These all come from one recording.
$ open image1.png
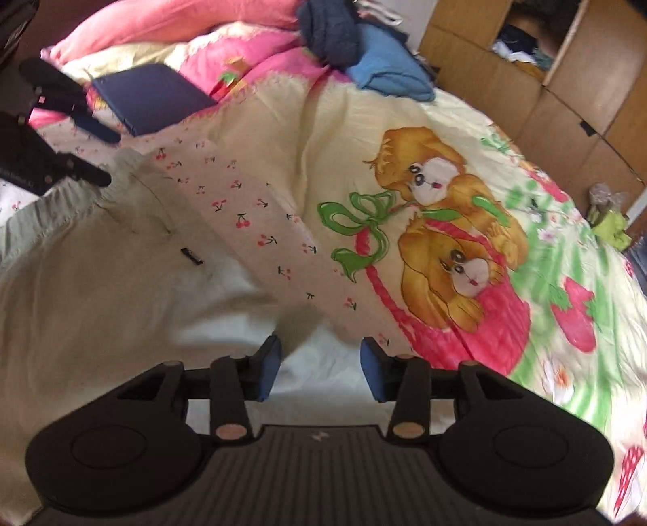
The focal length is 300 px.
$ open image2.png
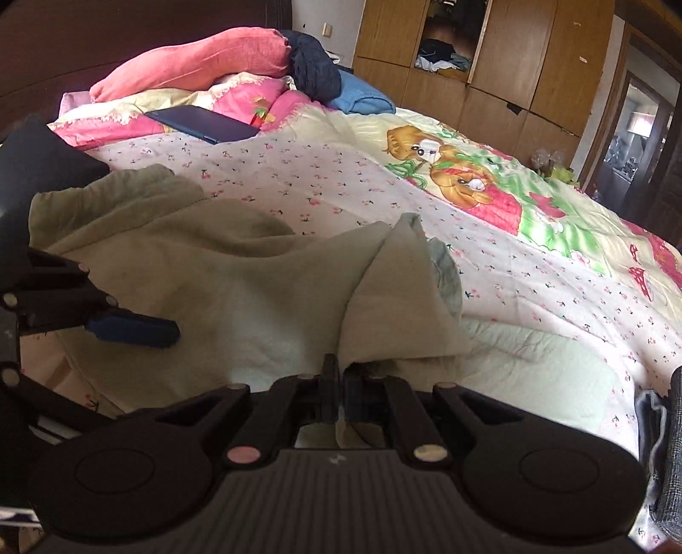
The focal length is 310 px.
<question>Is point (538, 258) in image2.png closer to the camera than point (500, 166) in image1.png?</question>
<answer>yes</answer>
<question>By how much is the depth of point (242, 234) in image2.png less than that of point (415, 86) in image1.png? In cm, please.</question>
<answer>31.5</answer>
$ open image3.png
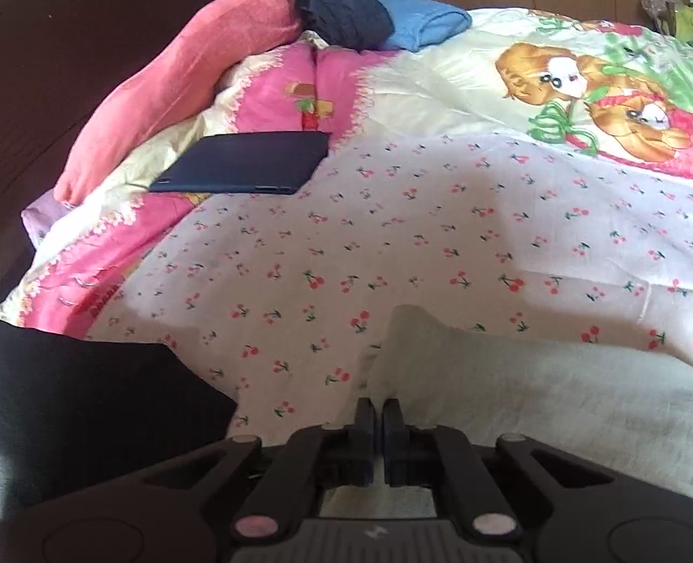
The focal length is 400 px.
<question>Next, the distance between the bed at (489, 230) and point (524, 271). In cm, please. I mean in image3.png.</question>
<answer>5.4</answer>
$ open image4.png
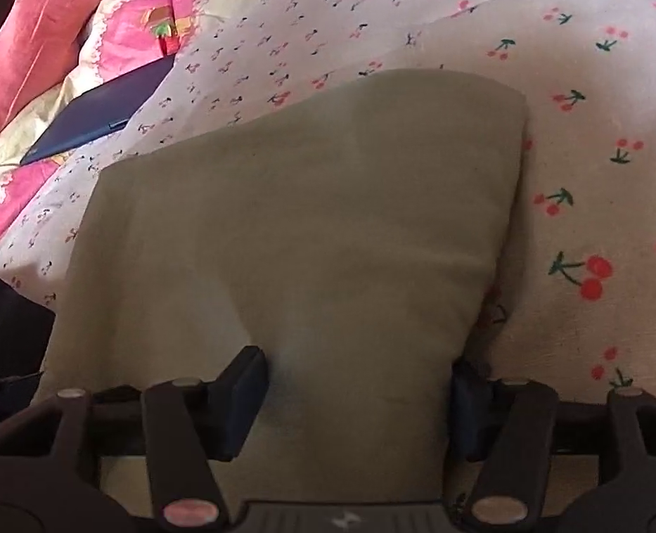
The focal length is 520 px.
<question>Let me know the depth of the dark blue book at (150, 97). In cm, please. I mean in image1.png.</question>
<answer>37.7</answer>
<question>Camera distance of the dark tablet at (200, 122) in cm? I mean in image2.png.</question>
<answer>54.7</answer>
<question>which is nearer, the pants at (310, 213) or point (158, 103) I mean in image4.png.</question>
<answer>pants at (310, 213)</answer>
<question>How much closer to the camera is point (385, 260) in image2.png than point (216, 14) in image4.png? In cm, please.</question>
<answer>33.6</answer>
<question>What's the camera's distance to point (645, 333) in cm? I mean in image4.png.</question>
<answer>10.9</answer>
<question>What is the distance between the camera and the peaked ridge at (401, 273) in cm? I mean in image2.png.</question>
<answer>16.7</answer>
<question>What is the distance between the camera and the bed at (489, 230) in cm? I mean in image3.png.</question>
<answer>30.2</answer>
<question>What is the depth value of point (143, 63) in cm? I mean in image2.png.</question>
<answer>46.2</answer>
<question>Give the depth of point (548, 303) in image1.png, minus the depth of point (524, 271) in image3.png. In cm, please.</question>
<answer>4.5</answer>
